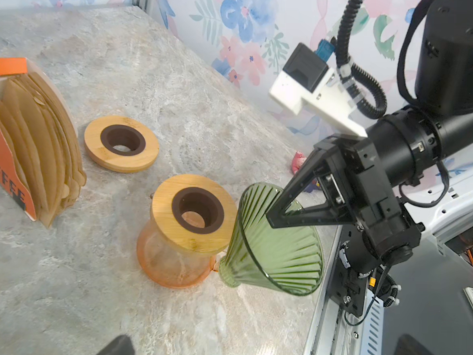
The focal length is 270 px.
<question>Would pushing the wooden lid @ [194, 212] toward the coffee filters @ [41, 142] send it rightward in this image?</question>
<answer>no</answer>
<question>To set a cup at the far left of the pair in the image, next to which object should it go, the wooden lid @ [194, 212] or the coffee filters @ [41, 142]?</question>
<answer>the coffee filters</answer>
